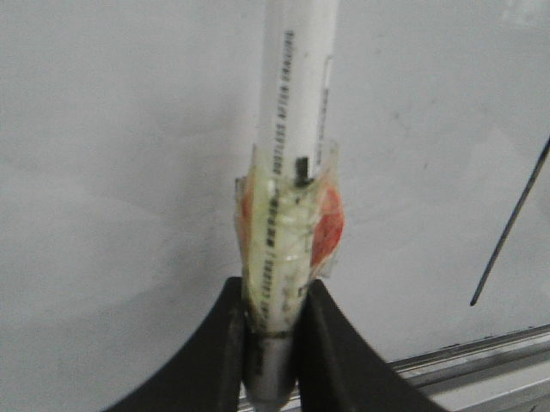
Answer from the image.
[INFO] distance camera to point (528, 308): 242 mm
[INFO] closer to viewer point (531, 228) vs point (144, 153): Point (144, 153)
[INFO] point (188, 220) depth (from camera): 132 mm
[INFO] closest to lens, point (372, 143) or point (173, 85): Point (173, 85)
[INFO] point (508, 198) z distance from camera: 188 mm
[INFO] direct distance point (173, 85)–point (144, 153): 20 mm
